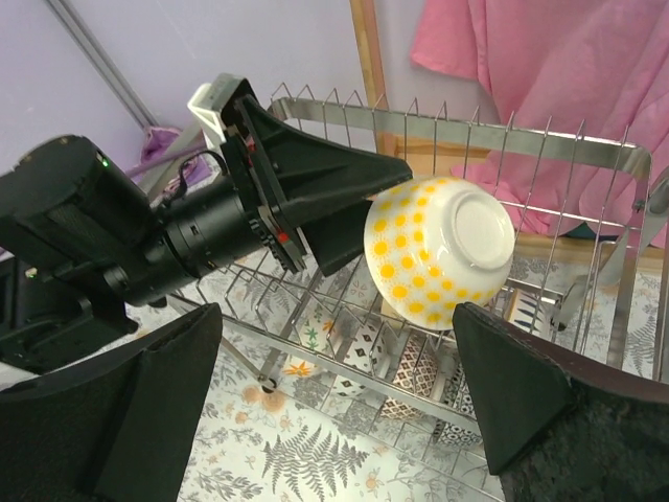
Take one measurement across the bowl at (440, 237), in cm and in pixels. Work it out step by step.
Physical size ≈ 10.1 cm
Edges: (378, 287), (498, 202)
Apparent size = √((498 − 378)² + (287 − 202)²) = 147 px
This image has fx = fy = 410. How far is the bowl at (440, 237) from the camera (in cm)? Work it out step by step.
Depth = focal length × physical size ÷ apparent size = 410 × 10.1 ÷ 147 = 28.2 cm
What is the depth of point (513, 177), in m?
0.675
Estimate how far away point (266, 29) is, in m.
0.720
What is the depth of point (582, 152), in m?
0.339
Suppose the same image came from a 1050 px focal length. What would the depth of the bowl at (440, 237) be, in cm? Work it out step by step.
Depth = focal length × physical size ÷ apparent size = 1050 × 10.1 ÷ 147 = 72.1 cm
